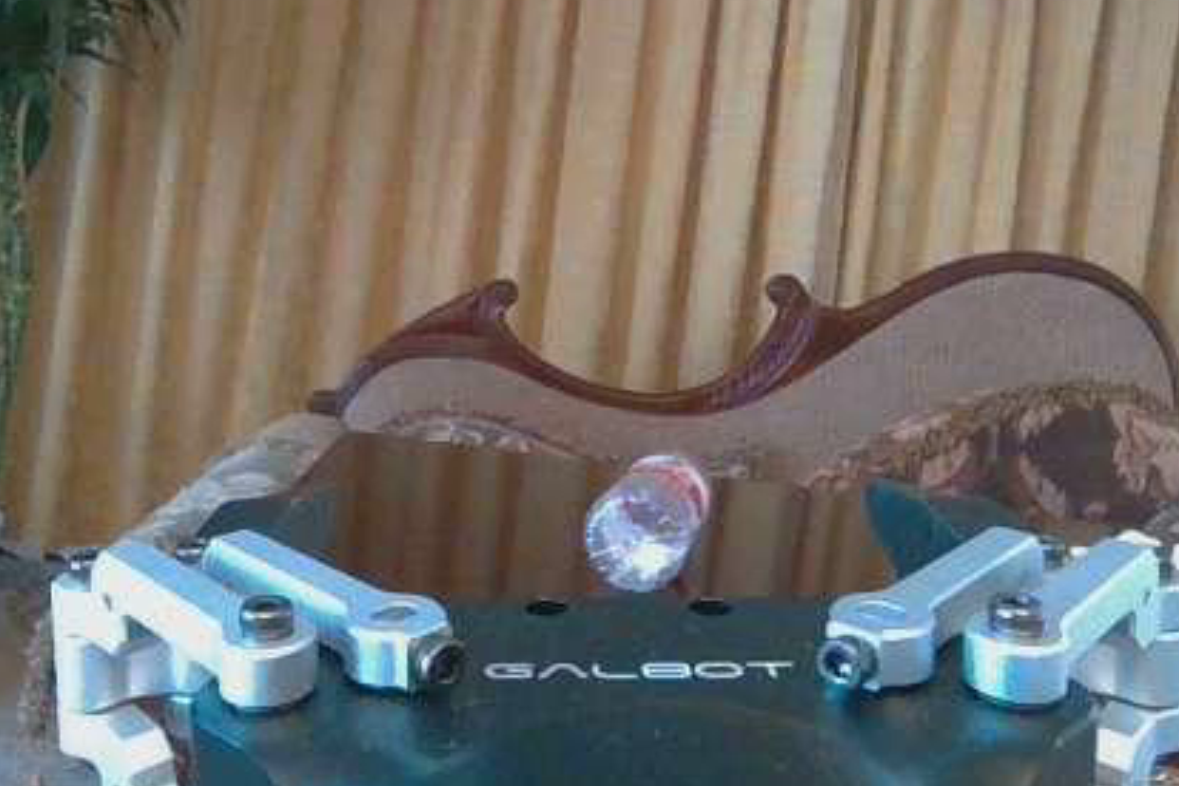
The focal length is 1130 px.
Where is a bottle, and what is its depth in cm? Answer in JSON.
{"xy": [645, 519], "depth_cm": 66.8}
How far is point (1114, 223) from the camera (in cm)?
277.1
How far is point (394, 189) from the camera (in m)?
2.742
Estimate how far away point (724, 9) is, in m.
2.720
